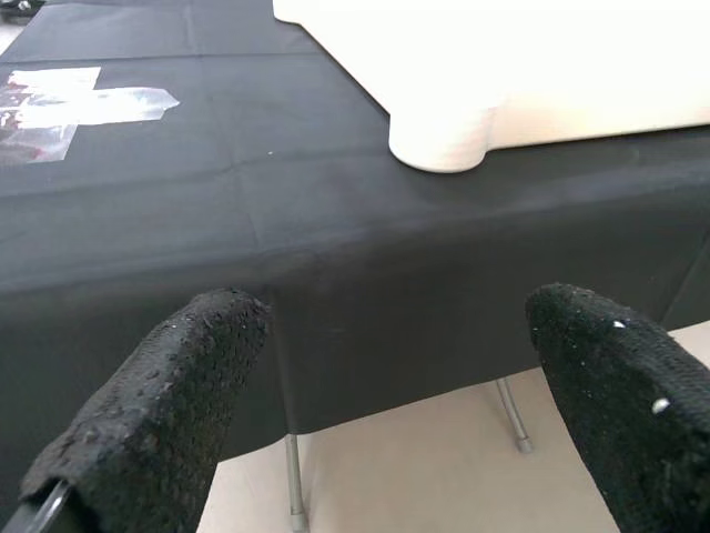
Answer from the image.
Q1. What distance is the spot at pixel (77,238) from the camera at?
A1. 6.8 inches

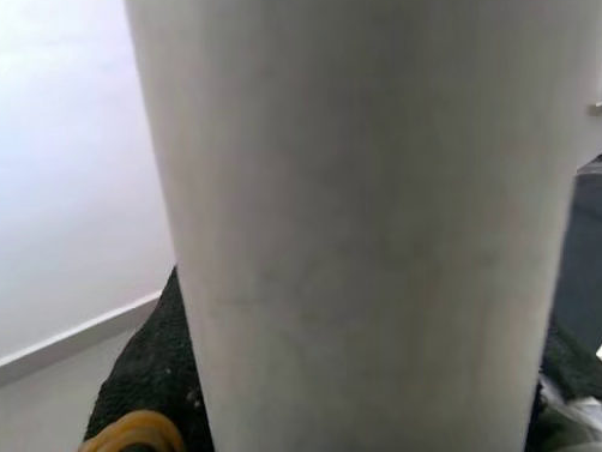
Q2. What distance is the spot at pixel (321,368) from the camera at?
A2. 2.2 inches

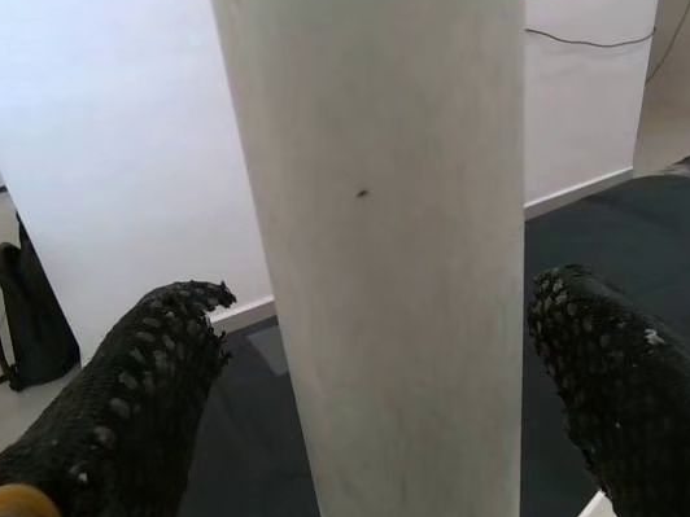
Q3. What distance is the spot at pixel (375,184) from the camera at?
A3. 2.7 inches

